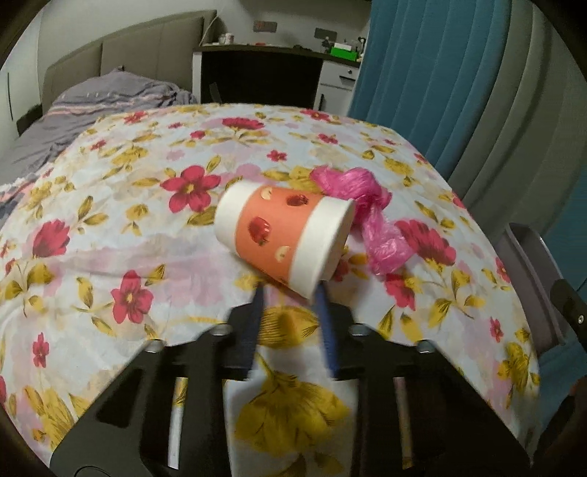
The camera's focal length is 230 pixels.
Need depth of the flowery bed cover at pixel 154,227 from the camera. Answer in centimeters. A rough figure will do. 18 cm
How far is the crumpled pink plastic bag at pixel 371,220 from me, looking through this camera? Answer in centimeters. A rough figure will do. 18 cm
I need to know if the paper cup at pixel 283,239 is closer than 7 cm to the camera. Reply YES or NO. NO
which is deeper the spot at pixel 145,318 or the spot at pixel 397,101 The spot at pixel 397,101
